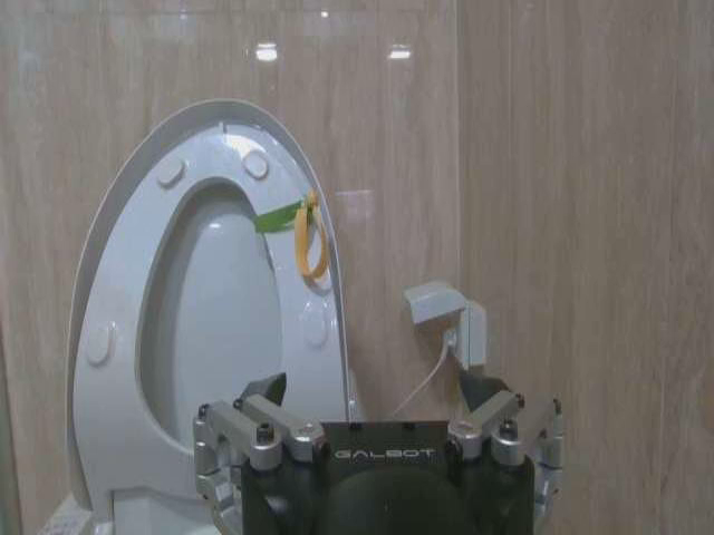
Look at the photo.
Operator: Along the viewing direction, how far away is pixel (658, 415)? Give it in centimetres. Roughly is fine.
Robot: 33
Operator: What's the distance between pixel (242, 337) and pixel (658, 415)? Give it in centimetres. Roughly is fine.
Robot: 52
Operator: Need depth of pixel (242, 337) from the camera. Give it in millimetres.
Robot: 566
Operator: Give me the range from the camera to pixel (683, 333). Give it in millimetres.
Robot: 305
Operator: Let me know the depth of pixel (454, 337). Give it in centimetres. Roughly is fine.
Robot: 78
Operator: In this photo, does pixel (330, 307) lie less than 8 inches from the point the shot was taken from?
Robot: nope
